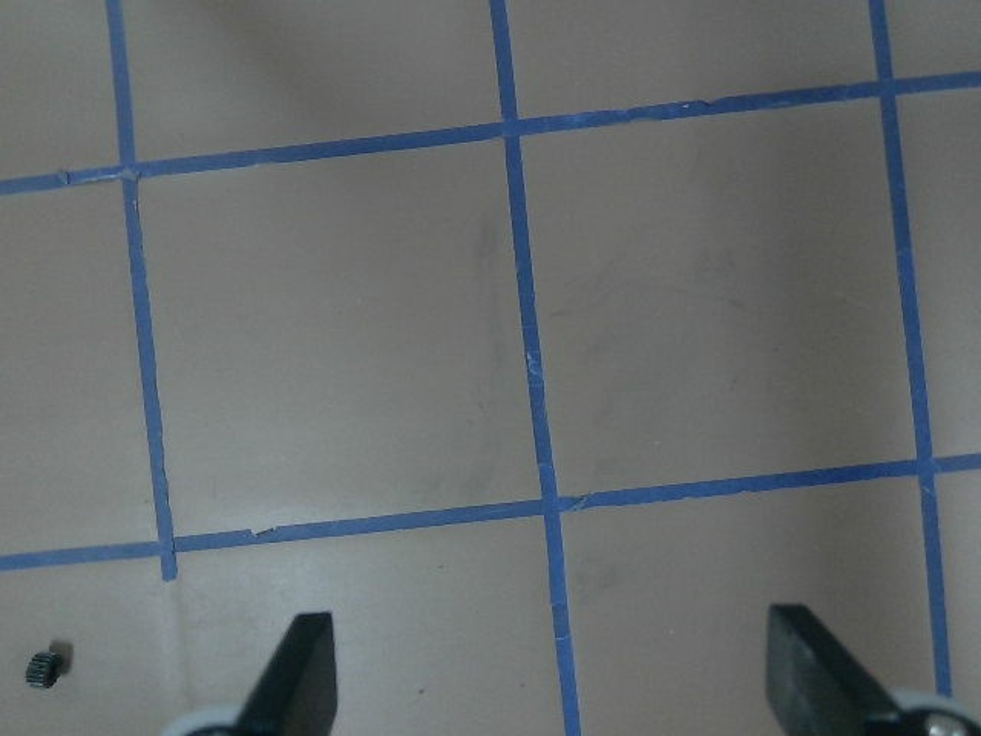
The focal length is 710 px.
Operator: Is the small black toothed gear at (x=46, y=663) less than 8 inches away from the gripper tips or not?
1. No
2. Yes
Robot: 1.
